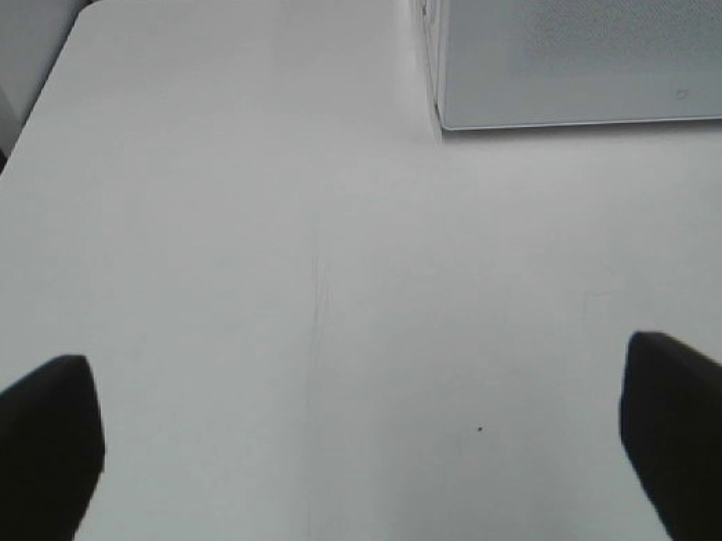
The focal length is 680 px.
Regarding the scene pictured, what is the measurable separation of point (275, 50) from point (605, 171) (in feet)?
1.05

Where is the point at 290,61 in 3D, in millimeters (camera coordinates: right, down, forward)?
(-65, -193, 617)

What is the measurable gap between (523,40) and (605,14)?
0.05 meters

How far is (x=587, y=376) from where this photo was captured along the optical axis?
0.41 metres

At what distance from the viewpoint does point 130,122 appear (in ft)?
1.89

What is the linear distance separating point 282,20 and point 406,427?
442mm

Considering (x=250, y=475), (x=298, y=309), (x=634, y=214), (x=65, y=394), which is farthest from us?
(x=634, y=214)

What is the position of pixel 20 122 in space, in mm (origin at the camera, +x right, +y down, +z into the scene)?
(-292, -127, 582)

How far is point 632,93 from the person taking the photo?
499 millimetres

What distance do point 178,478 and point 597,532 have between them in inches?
8.65

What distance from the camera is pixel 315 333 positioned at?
0.43 m

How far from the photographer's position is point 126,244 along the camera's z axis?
489mm

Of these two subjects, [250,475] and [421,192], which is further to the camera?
[421,192]

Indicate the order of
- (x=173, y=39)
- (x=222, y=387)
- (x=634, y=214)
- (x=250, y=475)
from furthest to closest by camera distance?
(x=173, y=39), (x=634, y=214), (x=222, y=387), (x=250, y=475)

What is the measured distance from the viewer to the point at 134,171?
0.54 metres

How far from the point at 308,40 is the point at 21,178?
279mm

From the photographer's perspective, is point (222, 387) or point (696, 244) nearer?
point (222, 387)

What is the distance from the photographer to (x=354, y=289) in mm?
453

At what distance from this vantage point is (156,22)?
26.33 inches

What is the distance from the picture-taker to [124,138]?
561mm

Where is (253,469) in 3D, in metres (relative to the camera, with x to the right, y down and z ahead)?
(-0.059, 0.108, 0.382)

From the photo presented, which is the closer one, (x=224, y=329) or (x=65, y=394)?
(x=65, y=394)

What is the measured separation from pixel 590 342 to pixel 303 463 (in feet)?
0.61
